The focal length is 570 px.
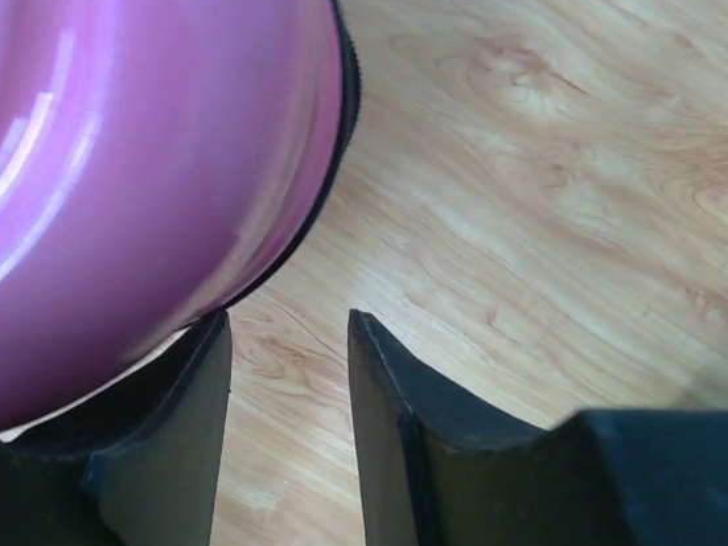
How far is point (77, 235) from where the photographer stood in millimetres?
76

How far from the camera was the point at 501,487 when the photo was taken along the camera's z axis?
4.9 centimetres

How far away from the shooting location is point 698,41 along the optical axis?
0.29m

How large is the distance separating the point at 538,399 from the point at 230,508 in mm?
173

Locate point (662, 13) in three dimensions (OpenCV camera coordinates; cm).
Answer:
(14.0, -12.3, 28.4)

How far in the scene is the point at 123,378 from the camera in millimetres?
92

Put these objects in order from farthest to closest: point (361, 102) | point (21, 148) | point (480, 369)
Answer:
point (480, 369)
point (361, 102)
point (21, 148)

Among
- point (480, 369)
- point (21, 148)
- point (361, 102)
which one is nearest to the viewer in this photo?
point (21, 148)

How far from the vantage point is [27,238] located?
7.3 centimetres

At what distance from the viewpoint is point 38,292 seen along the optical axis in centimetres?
7.7

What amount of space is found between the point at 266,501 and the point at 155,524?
25.3 centimetres

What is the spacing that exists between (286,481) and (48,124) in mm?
267

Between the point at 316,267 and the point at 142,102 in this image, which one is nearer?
the point at 142,102

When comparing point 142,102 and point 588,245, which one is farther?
point 588,245

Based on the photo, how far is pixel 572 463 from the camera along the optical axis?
1.53 inches

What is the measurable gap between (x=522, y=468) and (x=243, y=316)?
0.830 ft

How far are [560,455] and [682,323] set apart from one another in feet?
1.00

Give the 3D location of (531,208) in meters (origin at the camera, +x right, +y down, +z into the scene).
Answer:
(0.082, -0.032, 0.293)

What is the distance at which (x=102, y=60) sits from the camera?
7.1cm

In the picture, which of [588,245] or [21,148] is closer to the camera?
[21,148]

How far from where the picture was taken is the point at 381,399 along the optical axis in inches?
3.64

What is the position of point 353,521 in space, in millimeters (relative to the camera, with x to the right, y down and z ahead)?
(-7, 134, 311)

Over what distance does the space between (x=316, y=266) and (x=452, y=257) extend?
0.07 m
